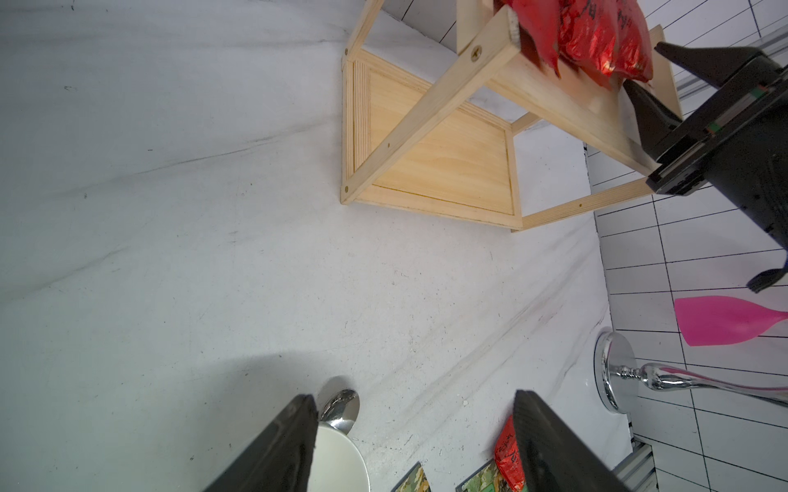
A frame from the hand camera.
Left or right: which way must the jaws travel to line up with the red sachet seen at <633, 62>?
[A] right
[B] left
A
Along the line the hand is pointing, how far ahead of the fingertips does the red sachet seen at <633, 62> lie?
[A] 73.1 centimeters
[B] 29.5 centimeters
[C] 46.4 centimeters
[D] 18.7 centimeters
D
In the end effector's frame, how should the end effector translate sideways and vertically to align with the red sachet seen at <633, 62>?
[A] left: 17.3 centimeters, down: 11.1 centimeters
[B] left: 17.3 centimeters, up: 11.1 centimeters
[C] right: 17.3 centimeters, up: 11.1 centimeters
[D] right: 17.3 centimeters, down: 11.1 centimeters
C
